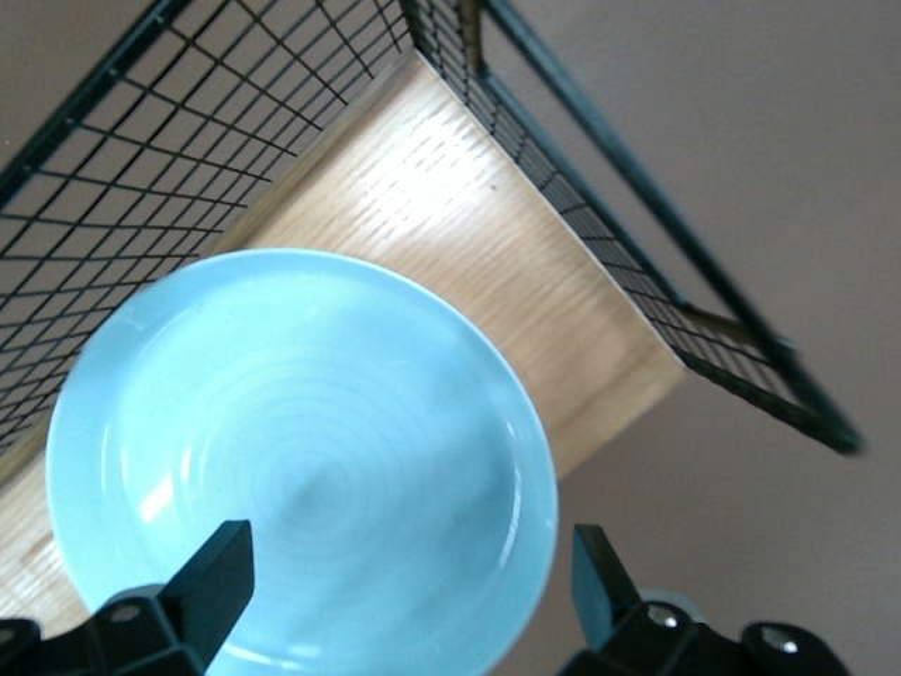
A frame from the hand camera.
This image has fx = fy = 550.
the plate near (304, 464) forward distance from tips along the tool axis	4 cm
gripper centering move for the plate	4 cm left, 1 cm up
